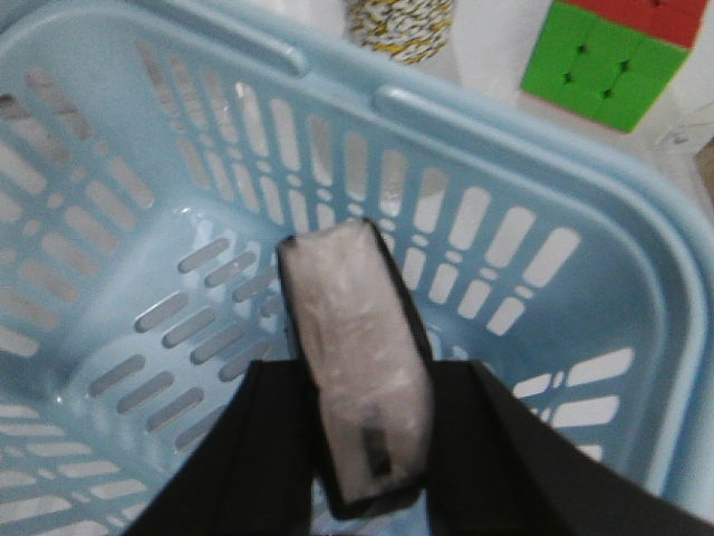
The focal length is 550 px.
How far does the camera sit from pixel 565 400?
0.238 metres

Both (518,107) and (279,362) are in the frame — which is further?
(518,107)

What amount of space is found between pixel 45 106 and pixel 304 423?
0.244 m

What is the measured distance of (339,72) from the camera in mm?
220

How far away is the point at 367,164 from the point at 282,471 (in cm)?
18.5

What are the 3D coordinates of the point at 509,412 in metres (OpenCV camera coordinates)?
(0.025, 0.025, 0.089)

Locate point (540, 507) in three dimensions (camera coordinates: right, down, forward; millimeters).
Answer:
(24, 32, 71)

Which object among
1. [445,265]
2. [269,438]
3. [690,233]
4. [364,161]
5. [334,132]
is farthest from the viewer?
[445,265]

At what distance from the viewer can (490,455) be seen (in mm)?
85

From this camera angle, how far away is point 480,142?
0.205 m

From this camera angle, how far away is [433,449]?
0.286 ft

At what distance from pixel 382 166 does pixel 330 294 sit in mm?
147

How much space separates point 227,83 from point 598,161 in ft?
0.523

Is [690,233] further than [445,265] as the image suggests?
No

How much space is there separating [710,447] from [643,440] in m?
0.017

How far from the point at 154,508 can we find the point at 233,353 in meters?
0.285

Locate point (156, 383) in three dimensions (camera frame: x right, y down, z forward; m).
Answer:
(-0.122, 0.080, 0.344)

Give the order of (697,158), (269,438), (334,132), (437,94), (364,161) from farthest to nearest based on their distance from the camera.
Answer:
1. (697,158)
2. (364,161)
3. (334,132)
4. (437,94)
5. (269,438)

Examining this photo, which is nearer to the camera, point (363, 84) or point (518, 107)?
point (363, 84)

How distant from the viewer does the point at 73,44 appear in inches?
10.04

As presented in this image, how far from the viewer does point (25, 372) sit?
1.066 ft

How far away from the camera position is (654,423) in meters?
0.165

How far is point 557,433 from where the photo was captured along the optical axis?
84 millimetres
